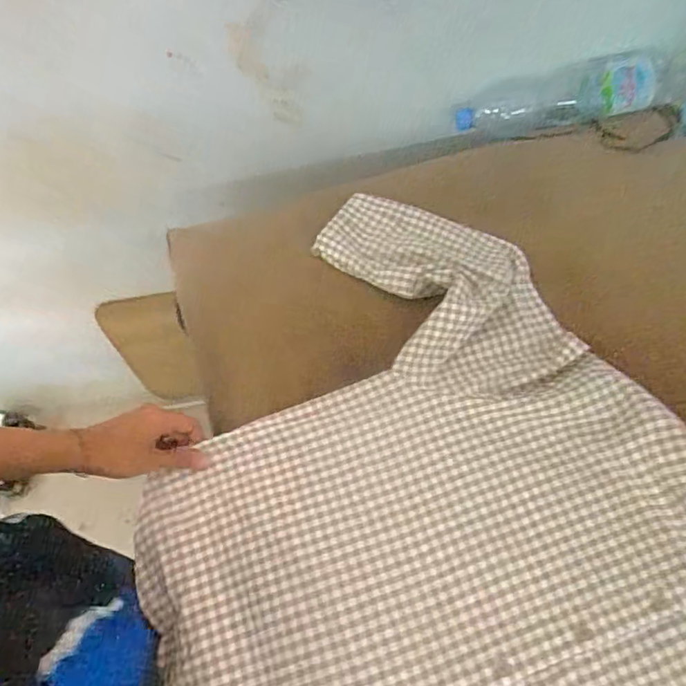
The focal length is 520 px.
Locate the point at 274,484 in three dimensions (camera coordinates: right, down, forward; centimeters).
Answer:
(-7.5, 15.3, 56.8)

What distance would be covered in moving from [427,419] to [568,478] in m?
0.16

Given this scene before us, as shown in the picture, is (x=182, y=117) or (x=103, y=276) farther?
(x=103, y=276)

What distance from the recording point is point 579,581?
505 millimetres

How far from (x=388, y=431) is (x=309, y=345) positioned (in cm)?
67.9

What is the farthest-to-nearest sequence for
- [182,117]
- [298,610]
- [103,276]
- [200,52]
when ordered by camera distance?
[103,276] > [182,117] > [200,52] > [298,610]

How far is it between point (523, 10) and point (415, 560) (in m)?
0.78

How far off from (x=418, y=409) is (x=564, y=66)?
0.66m

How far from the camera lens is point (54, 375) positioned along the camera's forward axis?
48.73 inches

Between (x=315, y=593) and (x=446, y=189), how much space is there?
27.19 inches

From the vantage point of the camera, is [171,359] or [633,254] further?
[171,359]

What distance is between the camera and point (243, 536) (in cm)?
55.0

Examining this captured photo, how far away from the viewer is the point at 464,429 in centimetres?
58.7

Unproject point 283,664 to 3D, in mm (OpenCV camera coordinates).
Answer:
(-56, 301, 491)

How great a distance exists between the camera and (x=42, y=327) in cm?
117.0

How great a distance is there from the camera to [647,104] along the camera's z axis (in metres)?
0.83

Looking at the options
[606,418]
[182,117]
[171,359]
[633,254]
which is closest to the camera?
[606,418]

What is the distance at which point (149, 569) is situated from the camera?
1.828 feet

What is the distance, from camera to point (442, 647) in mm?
481

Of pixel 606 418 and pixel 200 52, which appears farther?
pixel 200 52

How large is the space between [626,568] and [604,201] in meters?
0.63

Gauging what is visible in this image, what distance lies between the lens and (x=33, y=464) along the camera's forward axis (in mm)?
487

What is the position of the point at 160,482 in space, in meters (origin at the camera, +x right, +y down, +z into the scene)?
(-0.205, 0.156, 0.588)
